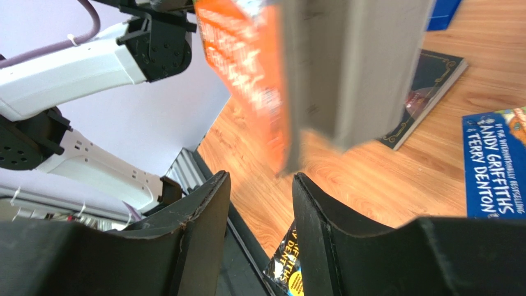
the blue book at pixel 494,167 left or right of hand	Right
forward reach from the gripper tips to the blue book at pixel 494,167	73 mm
